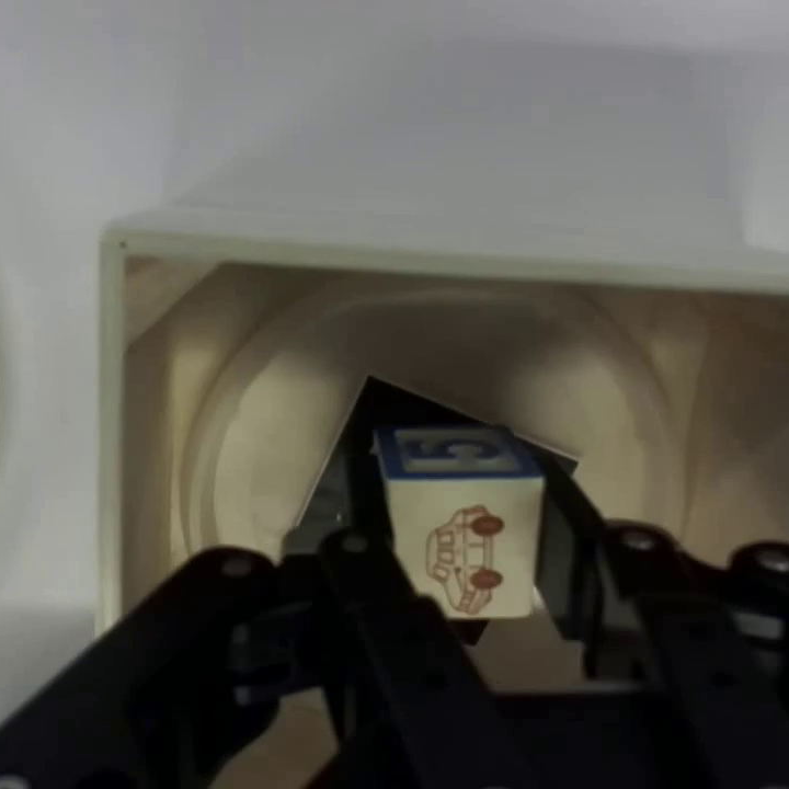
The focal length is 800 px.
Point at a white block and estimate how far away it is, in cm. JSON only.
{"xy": [468, 553], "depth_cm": 15.4}
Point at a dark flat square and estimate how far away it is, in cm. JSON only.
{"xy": [408, 407], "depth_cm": 18.8}
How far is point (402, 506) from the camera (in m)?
0.151
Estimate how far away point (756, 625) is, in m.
0.115
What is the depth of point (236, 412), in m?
0.186
